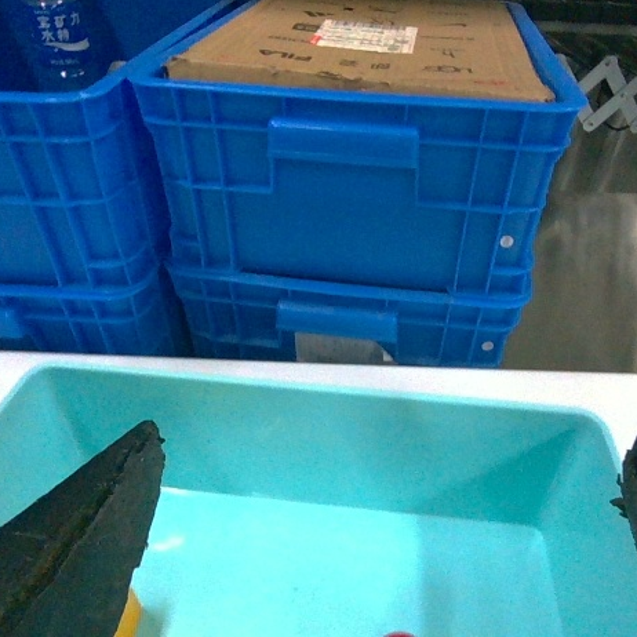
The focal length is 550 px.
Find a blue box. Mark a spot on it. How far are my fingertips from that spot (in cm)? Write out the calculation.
Where the fingertips would meet: pixel (391, 442), depth ≈ 10.1 cm
Blue box: pixel (414, 192), depth ≈ 40.6 cm
Forward = object depth - fingertip depth = 40.6 - 10.1 = 30.5 cm
Right of the fingertips ≈ 4.4 cm
Down from the fingertips ≈ -11.5 cm
Straight-line distance = √(forward² + right² + down²) = √(30.5² + 4.4² + (-11.5)²) = 32.9 cm
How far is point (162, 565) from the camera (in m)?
0.319
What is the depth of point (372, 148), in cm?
37.7
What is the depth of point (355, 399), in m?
0.298
